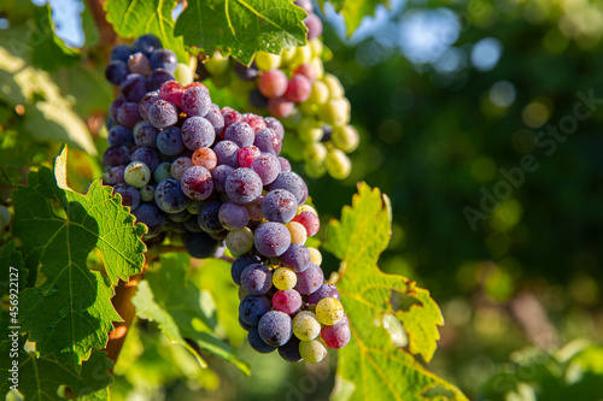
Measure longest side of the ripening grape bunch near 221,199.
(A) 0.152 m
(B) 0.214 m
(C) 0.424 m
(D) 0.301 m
A
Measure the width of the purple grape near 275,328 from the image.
0.013 m
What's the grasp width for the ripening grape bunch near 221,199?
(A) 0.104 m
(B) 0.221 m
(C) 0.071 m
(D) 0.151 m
C
